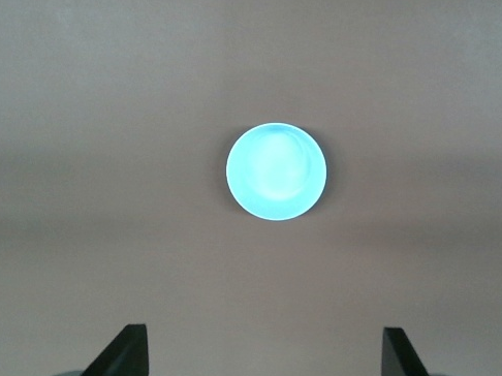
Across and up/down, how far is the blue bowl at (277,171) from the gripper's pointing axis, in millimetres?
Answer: 9 millimetres to the left; 42 millimetres up
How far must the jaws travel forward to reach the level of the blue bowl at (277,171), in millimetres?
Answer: 365 millimetres
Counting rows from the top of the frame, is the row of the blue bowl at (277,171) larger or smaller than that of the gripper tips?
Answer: smaller
